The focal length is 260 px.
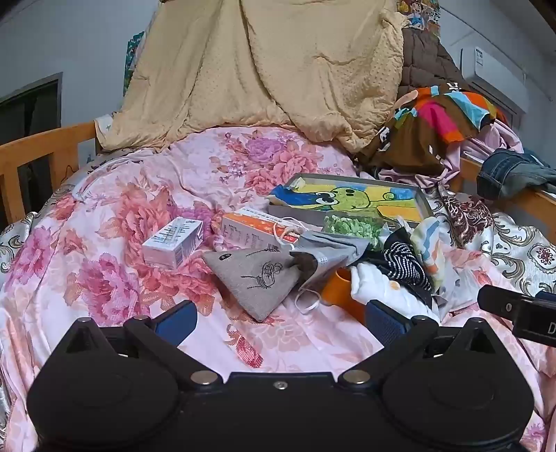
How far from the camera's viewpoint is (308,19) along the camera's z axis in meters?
0.905

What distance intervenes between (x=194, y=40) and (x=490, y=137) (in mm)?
1241

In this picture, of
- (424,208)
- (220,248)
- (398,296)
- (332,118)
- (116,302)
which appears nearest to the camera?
(116,302)

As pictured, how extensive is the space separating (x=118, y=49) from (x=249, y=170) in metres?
1.142

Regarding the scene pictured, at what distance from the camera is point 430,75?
28.46 inches

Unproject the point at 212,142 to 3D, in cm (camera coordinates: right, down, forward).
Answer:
(-21.8, -31.1, 76.4)

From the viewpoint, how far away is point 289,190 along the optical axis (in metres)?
0.660

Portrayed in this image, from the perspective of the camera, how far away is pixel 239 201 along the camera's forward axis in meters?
0.593

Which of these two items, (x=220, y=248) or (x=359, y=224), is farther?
(x=359, y=224)

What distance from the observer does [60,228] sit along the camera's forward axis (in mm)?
241

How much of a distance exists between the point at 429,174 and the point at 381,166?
162 mm

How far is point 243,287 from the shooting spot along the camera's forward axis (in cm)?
25.8

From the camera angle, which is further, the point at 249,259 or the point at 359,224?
the point at 359,224

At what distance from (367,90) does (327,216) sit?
2.262 feet

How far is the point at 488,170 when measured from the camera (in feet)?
1.471

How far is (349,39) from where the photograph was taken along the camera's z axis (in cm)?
90.8

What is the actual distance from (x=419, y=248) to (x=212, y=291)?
26.1 cm

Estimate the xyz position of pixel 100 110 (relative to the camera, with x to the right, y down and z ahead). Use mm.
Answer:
(-980, -704, 1028)

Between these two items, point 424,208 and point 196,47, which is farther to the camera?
point 196,47

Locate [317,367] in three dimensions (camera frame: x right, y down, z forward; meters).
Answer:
(0.032, 0.112, 0.209)

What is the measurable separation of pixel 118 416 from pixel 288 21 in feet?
4.493

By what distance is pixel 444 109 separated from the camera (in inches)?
23.62

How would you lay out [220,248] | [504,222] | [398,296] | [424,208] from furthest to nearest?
1. [424,208]
2. [504,222]
3. [220,248]
4. [398,296]
